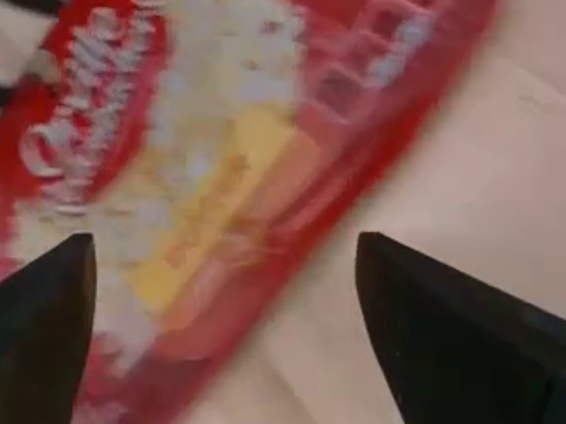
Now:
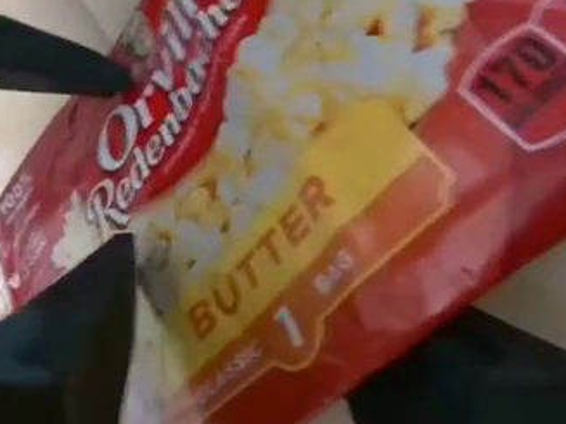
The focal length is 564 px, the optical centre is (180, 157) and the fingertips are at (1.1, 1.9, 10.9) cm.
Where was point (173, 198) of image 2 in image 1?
[121, 186]
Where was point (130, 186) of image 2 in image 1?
[75, 184]
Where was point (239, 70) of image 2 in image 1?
[160, 92]
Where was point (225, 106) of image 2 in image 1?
[153, 117]
